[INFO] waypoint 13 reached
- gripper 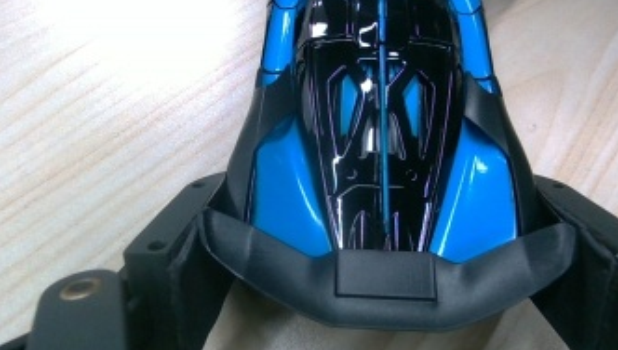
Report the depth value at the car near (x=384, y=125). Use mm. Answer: 72 millimeters from the camera.
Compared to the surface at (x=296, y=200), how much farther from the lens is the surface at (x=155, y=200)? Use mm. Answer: Estimated 43 millimeters.
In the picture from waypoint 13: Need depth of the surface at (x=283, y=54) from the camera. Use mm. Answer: Looks like 92 millimeters.
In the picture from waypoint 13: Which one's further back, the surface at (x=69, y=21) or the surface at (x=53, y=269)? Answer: The surface at (x=69, y=21), I'd say.
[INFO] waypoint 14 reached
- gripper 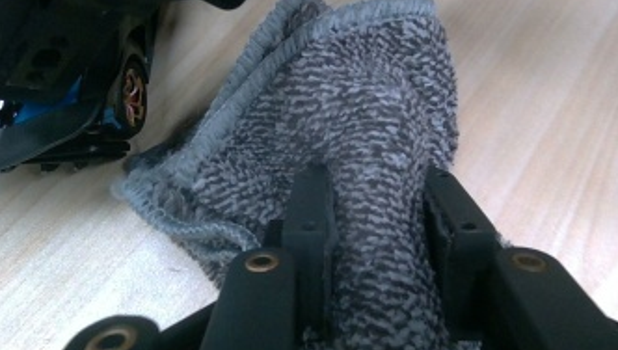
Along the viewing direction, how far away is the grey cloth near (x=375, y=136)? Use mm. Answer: 81 millimeters from the camera.
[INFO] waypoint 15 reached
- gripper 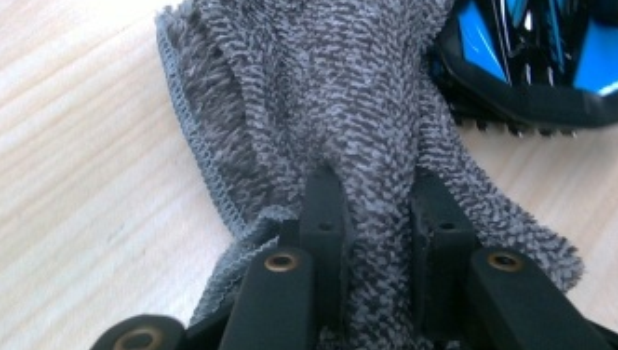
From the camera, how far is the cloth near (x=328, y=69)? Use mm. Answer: The cloth near (x=328, y=69) sits about 84 millimeters away.
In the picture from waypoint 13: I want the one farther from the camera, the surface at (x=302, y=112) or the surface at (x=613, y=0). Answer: My answer is the surface at (x=613, y=0).
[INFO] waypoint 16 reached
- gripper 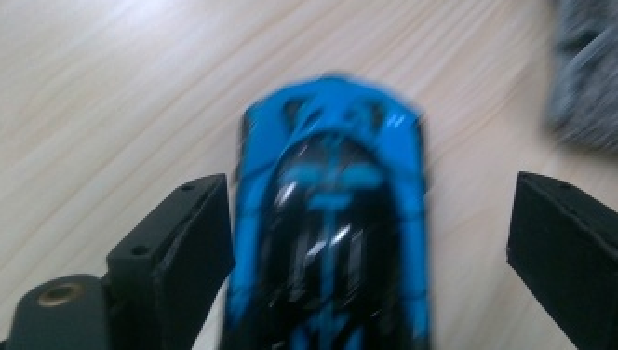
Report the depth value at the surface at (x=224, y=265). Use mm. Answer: The surface at (x=224, y=265) sits about 91 millimeters away.
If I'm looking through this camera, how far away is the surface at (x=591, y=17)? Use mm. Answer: It's roughly 166 millimeters from the lens.
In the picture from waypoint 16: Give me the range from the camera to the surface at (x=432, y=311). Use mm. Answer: Maybe 139 millimeters.
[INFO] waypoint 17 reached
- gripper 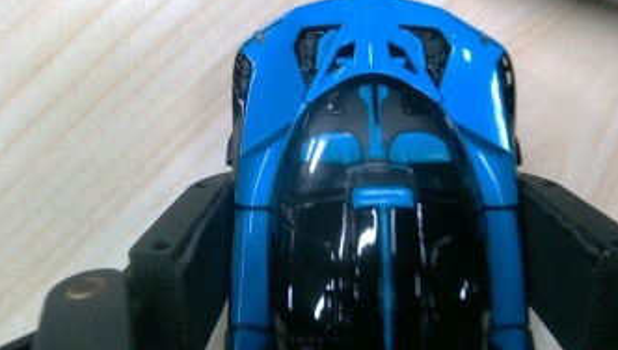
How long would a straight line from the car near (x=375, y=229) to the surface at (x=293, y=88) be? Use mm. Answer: It comes to 35 millimeters.
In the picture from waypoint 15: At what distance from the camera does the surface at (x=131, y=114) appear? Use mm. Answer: 142 millimeters, roughly.
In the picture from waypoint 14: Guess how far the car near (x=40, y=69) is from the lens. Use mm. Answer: Approximately 85 millimeters.
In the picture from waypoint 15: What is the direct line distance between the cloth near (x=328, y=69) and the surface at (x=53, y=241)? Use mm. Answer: Looks like 102 millimeters.
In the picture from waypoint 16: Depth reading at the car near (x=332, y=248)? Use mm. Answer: 115 millimeters or so.
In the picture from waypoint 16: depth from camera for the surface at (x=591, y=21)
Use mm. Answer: It's roughly 165 millimeters from the lens.
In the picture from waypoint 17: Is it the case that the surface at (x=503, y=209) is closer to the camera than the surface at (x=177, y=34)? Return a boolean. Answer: True
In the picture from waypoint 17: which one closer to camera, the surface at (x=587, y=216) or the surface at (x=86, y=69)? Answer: The surface at (x=587, y=216), it seems.
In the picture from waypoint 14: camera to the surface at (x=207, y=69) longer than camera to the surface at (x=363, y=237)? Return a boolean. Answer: True
